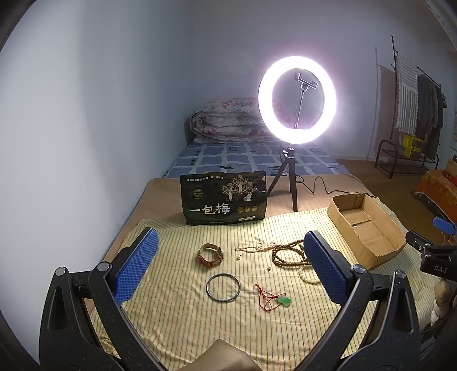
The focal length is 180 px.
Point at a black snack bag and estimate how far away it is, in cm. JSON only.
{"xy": [224, 198], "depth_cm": 48.4}
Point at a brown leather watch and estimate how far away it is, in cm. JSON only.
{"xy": [210, 254], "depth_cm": 40.1}
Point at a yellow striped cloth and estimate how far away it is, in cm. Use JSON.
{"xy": [177, 314], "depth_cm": 25.7}
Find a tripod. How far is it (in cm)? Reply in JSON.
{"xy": [292, 178], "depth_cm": 53.9}
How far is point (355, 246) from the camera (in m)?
0.339
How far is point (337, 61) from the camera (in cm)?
132.4
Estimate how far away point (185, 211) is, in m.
0.473
